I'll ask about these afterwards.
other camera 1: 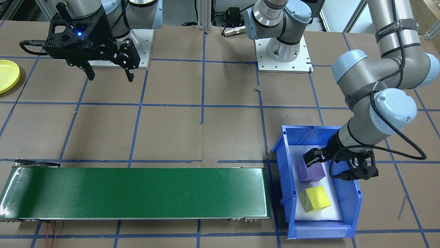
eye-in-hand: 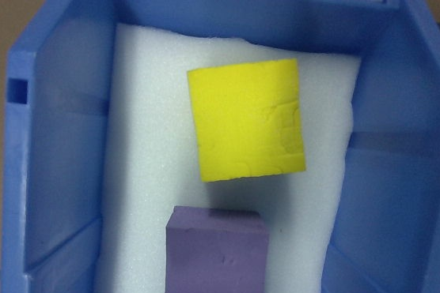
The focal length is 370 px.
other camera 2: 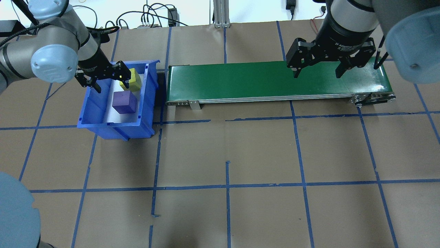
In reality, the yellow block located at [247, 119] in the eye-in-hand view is 0.057 m wide.
